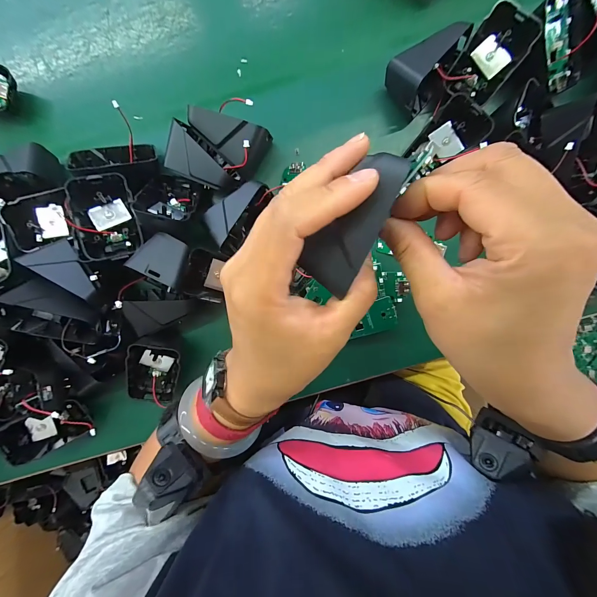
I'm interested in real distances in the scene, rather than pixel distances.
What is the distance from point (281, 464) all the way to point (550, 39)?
0.396 meters

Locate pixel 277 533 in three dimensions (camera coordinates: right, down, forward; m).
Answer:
(-0.012, 0.130, 0.158)

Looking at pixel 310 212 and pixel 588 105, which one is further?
pixel 588 105

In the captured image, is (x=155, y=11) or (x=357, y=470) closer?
(x=357, y=470)

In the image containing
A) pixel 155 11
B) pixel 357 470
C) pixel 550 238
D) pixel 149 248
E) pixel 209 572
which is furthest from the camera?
pixel 155 11

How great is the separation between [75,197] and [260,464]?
249mm

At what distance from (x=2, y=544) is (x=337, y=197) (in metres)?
0.819

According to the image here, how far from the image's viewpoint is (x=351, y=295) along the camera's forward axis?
0.141 m

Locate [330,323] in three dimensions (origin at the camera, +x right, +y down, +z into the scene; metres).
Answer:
(0.016, 0.012, 0.142)

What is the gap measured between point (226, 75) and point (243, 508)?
36.7 cm

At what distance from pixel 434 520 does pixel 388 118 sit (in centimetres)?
32.1

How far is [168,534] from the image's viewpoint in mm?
192

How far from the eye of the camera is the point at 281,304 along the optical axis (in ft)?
0.415

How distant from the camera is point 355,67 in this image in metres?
0.279

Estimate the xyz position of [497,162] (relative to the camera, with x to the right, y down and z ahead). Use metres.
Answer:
(0.083, -0.057, 0.119)

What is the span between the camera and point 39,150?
25.7 cm

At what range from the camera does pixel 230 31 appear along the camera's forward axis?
0.275 m

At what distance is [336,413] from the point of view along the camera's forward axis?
0.262 metres

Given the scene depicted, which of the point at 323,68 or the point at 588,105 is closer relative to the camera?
the point at 588,105

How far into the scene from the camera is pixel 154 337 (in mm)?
257

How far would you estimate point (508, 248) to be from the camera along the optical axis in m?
0.105

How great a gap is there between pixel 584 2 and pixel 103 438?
590 millimetres

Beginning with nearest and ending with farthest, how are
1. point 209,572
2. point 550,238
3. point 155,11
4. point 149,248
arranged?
point 550,238 < point 209,572 < point 149,248 < point 155,11
